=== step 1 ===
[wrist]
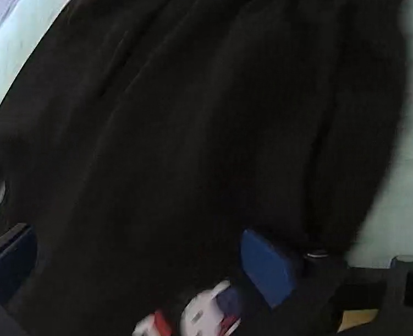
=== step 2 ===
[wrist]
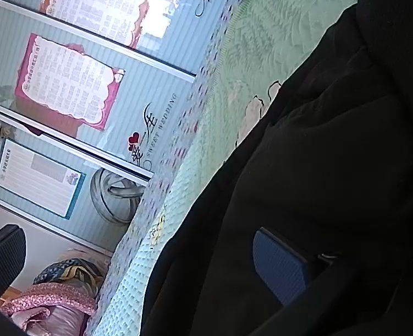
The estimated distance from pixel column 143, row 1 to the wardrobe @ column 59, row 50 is 590 mm.
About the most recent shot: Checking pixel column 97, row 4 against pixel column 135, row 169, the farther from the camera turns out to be pixel column 135, row 169.
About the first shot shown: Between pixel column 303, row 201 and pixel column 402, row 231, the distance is 38 mm.
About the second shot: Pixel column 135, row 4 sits 2155 mm from the camera.
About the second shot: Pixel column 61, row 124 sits 2482 mm from the camera.
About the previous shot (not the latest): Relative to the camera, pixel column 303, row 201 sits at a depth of 142 mm.
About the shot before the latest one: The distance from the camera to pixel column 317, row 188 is 145 mm.
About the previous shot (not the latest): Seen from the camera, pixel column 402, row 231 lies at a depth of 132 mm.
